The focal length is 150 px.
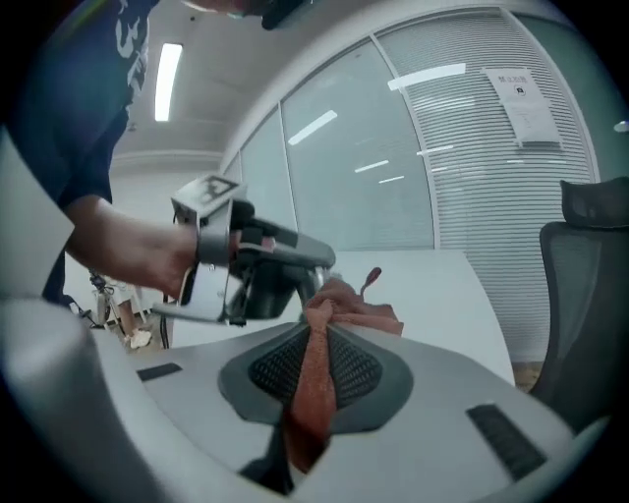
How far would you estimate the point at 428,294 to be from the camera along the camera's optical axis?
321 mm

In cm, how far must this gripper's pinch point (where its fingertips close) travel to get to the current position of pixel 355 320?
3.7

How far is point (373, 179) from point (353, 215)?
267 mm

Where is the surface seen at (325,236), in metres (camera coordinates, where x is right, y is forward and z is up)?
(0.062, 1.157, 0.110)

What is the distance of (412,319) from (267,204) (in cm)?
165.7

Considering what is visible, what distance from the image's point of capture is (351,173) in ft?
2.970

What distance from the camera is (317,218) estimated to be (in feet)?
3.834

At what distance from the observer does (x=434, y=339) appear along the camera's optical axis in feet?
0.615

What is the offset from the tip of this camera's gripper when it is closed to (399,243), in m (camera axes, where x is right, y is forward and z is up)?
(0.487, 0.706, 0.095)

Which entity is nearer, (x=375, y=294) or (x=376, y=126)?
(x=375, y=294)

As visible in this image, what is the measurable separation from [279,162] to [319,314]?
155.6 cm

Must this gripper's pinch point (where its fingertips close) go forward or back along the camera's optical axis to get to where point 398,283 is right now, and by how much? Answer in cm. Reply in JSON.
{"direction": "forward", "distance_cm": 31.3}

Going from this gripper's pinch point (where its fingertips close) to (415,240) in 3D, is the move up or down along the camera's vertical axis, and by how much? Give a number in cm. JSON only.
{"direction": "up", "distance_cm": 11.0}

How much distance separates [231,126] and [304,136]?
6.521ft

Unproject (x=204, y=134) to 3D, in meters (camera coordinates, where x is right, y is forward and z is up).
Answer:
(-2.241, 2.082, 2.311)

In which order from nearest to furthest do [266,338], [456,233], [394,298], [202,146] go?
[266,338] → [394,298] → [456,233] → [202,146]

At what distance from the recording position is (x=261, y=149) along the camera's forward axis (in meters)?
1.469

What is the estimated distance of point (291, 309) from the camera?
1.228 feet

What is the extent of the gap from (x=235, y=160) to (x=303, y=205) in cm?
172.7

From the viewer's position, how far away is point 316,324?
104mm

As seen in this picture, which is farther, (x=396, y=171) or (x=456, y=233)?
(x=396, y=171)

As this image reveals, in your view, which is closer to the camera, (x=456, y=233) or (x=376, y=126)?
(x=456, y=233)

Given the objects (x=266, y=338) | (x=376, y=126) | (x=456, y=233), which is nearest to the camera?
(x=266, y=338)

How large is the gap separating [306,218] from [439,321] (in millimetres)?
1156

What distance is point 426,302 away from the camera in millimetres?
293

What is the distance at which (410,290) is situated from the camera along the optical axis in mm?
364

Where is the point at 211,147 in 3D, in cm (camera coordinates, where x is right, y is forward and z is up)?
(-220.8, 235.5, 213.8)
